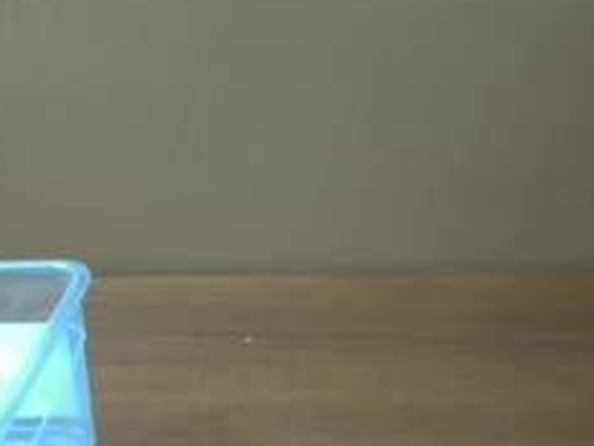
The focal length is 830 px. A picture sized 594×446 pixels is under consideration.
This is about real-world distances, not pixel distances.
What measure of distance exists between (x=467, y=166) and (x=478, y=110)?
0.136ft

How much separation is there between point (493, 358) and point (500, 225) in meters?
0.15

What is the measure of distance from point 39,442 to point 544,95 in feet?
1.34

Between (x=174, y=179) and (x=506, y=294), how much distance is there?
256mm

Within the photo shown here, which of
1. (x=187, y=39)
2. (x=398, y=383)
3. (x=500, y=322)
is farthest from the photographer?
(x=187, y=39)

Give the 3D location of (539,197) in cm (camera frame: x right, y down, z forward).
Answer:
(17.9, -1.8, 61.1)

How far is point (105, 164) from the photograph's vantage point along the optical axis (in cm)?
62.0

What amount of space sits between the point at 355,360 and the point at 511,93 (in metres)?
0.22

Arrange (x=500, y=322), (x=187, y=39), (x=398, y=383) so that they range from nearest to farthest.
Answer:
(x=398, y=383), (x=500, y=322), (x=187, y=39)

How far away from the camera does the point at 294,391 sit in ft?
1.56

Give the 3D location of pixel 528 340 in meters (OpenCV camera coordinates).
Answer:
(0.149, 0.075, 0.523)

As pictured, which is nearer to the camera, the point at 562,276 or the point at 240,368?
the point at 240,368

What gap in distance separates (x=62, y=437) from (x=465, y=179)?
35.1 centimetres

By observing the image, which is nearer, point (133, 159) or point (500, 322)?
point (500, 322)

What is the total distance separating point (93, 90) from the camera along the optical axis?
1.966 feet

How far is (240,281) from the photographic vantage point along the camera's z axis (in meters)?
0.62

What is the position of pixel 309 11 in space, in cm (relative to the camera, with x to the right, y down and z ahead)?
(0.9, -14.1, 57.1)

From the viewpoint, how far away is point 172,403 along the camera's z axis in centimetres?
46.9

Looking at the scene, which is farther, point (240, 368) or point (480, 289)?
point (480, 289)

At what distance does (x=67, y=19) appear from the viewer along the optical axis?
58.2 cm

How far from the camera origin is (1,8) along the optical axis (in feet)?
1.91

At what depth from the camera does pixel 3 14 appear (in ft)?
1.91

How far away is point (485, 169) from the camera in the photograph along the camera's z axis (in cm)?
60.5
